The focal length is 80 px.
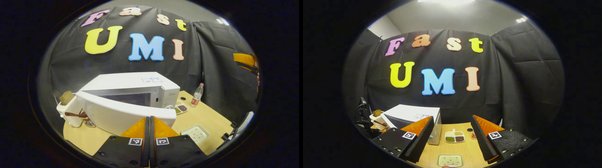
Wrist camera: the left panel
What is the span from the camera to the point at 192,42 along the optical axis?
0.738 metres

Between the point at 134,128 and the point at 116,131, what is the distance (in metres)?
0.214

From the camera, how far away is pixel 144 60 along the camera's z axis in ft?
2.173

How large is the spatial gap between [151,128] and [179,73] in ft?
2.823

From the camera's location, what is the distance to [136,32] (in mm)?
510

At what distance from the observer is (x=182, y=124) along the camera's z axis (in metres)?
0.373

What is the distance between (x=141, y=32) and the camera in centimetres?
53.0

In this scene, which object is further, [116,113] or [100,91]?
[100,91]

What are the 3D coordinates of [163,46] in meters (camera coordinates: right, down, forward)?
(0.148, -0.466, 0.665)

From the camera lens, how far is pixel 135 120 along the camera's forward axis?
0.153 metres

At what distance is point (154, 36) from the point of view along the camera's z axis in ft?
1.917

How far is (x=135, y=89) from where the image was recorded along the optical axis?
0.267 meters

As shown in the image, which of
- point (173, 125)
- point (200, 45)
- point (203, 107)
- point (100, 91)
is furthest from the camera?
point (200, 45)

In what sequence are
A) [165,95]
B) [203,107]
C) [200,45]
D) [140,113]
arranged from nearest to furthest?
[140,113]
[165,95]
[203,107]
[200,45]

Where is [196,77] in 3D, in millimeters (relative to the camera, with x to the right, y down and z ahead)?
(628, -133, 861)

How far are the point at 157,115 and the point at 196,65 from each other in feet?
3.200

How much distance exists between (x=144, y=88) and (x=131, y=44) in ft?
1.727

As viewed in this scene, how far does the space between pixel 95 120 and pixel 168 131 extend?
0.985 feet

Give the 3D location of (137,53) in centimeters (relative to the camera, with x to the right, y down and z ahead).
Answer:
(-10.5, -32.9, 61.3)

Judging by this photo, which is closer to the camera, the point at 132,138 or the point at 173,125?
the point at 132,138

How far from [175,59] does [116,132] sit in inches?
35.55

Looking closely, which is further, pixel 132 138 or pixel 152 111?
pixel 152 111

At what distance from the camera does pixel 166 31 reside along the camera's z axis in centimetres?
59.5
